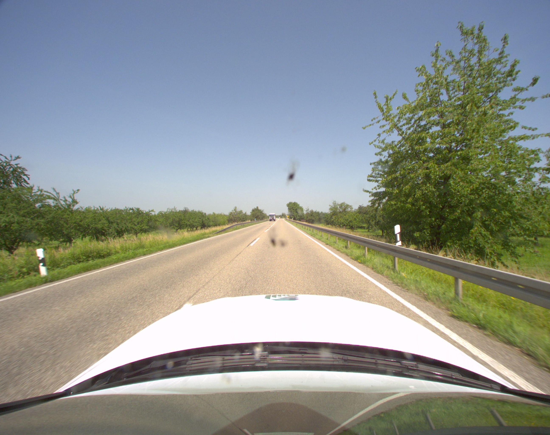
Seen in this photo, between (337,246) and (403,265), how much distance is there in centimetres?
329

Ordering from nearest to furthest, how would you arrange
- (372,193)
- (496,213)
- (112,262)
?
(112,262) < (496,213) < (372,193)

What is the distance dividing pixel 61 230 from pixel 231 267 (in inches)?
914

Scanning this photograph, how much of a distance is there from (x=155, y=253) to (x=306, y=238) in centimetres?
938

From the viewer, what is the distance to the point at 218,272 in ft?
18.8

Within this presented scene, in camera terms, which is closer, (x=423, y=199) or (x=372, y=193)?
(x=423, y=199)

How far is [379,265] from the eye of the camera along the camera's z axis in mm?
5806

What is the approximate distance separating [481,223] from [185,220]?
49148mm

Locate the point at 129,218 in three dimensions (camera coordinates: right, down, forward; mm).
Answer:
(-21753, 313, 30026)

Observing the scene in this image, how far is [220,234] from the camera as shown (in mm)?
19949

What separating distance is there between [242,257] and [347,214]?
65.3 meters

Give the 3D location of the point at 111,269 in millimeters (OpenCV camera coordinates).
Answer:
(-5225, 1627, 6411)

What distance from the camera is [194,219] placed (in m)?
54.1

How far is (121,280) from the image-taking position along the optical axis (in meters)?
5.15

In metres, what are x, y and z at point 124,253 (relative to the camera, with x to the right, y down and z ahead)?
(-6.82, 1.64, 9.11)

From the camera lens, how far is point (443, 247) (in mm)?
10454

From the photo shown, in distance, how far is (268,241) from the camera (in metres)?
13.1

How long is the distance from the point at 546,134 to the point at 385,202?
5031 millimetres

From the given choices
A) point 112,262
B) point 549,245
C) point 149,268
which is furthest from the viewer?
point 549,245

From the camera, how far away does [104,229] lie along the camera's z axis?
1071 inches

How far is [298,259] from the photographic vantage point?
294 inches

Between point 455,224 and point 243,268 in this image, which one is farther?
point 455,224

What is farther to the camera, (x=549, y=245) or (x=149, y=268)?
(x=549, y=245)
